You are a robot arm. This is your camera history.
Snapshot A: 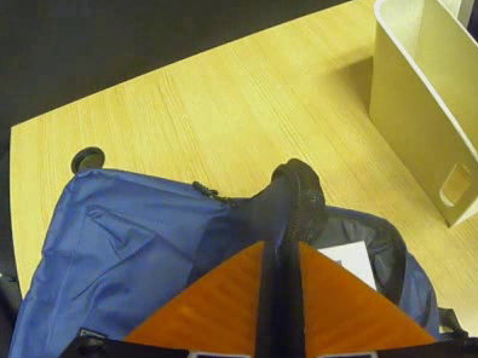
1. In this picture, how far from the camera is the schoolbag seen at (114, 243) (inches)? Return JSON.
{"answer_in": 14.7}
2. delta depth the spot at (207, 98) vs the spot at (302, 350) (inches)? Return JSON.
{"answer_in": 19.3}
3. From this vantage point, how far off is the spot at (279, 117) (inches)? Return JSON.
{"answer_in": 21.4}
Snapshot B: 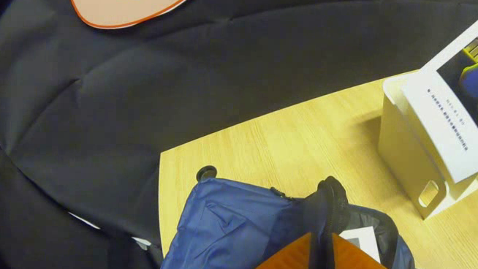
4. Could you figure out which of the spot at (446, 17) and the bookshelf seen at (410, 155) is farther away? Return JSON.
{"answer": "spot at (446, 17)"}
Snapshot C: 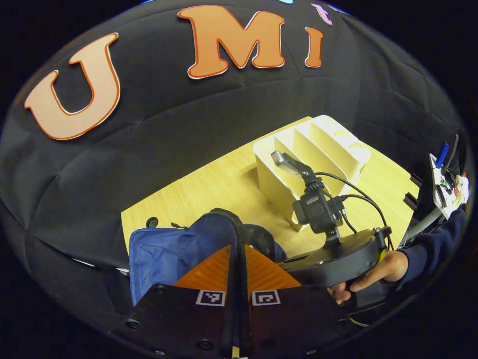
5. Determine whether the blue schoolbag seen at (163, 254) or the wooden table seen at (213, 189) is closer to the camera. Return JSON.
{"answer": "blue schoolbag"}
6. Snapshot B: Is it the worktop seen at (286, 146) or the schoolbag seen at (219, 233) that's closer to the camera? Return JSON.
{"answer": "schoolbag"}
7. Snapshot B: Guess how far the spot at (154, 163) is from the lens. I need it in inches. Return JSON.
{"answer_in": 26.6}
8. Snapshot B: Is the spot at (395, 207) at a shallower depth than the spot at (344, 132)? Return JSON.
{"answer": true}
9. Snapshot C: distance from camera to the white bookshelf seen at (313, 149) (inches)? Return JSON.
{"answer_in": 17.2}
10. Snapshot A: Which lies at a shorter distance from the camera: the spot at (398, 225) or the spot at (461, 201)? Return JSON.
{"answer": "spot at (461, 201)"}
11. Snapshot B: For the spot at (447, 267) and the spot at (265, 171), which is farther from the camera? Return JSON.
{"answer": "spot at (265, 171)"}
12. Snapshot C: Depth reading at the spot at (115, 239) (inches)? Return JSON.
{"answer_in": 20.2}
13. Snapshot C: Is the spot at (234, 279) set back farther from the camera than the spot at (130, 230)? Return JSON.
{"answer": false}
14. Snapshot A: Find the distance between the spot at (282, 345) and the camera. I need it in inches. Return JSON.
{"answer_in": 3.6}
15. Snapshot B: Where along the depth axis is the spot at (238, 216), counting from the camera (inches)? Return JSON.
{"answer_in": 14.2}
